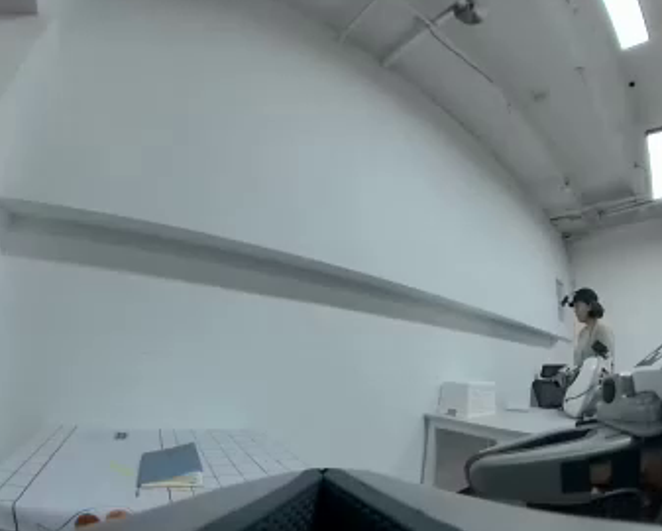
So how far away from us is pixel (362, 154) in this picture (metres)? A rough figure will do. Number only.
1.59
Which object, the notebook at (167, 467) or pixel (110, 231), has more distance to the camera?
pixel (110, 231)
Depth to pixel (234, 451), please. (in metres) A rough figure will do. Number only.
0.77
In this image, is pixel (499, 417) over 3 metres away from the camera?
no
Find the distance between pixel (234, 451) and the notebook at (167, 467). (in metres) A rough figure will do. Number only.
0.27
